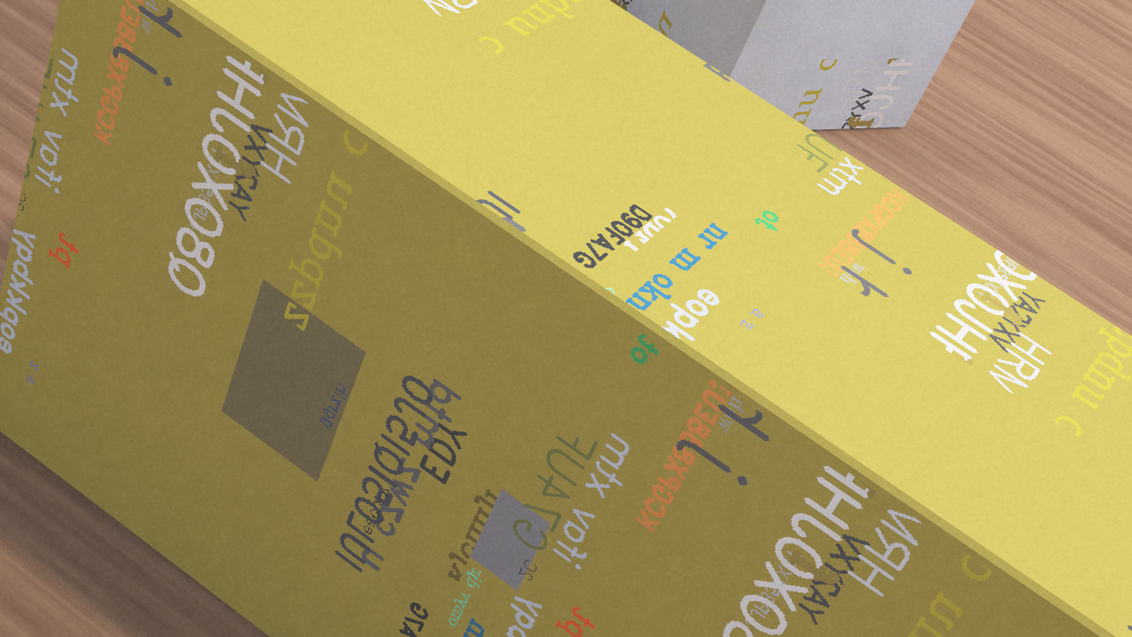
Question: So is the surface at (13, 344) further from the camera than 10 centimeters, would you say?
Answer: Yes.

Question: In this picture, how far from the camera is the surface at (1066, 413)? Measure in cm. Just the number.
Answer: 28.3

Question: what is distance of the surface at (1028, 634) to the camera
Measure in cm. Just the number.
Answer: 25.7

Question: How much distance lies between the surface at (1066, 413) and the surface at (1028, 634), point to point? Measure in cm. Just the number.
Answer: 3.9

